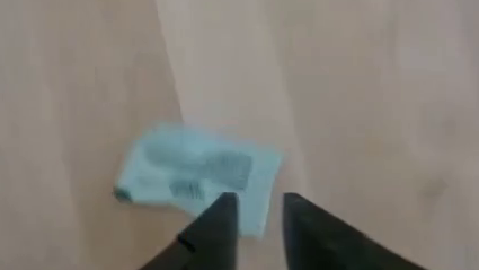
The estimated depth of the sachet from the camera is 0.141 m.
For the fingers to line up with the sachet, the hand should shift 0.021 m left.
